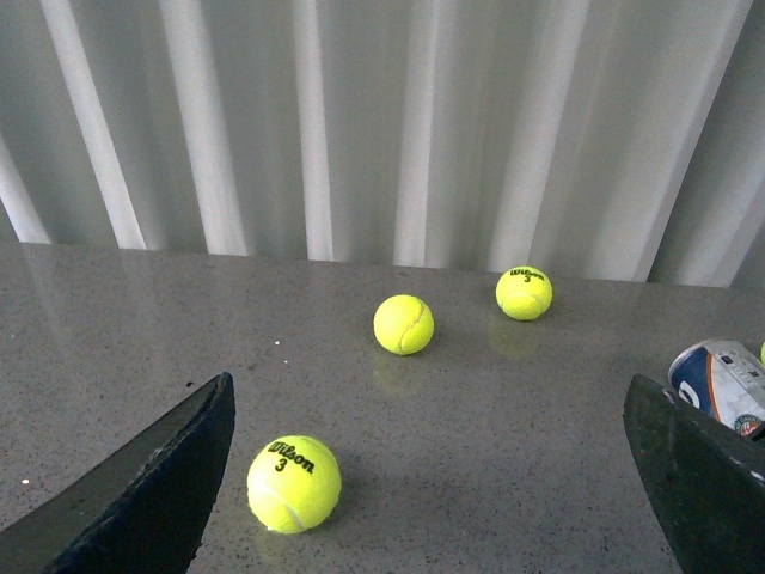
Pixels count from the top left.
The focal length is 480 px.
vertical error from the tool axis to the Wilson ball, wrist view (inches; use signs: + is up) = -8
depth reading for the Wilson ball (inches) = 13
